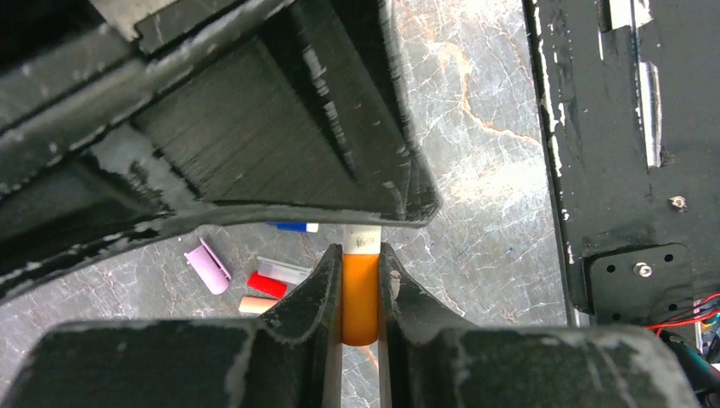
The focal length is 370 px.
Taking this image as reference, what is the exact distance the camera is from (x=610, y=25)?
0.242 m

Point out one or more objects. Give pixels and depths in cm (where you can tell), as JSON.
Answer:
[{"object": "peach cap", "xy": [255, 304], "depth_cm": 29.8}, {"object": "red cap", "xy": [265, 285], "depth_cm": 29.4}, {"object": "clear cap", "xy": [284, 269]}, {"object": "orange pen cap", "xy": [358, 293], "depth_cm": 11.9}, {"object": "purple cap", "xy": [208, 266], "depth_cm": 28.2}]

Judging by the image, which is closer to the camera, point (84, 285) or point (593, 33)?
point (593, 33)

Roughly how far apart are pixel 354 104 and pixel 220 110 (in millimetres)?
35

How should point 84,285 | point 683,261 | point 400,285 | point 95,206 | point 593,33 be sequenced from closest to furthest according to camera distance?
point 95,206 < point 400,285 < point 593,33 < point 683,261 < point 84,285

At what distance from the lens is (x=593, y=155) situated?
0.260 meters

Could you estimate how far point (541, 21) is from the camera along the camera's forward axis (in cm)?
24.6

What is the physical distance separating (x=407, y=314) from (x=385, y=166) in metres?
0.045

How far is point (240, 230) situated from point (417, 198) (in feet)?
0.694

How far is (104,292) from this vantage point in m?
0.315

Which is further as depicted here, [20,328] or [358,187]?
[20,328]

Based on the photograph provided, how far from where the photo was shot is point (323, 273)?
0.108 meters

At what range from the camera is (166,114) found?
0.068 metres

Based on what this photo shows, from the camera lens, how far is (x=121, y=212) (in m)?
0.060

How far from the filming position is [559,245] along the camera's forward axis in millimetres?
278

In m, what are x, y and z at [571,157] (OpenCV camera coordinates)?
(0.148, -0.034, 0.262)

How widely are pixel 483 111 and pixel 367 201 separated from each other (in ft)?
0.618

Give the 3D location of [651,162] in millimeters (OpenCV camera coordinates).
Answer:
(202, -30, 257)
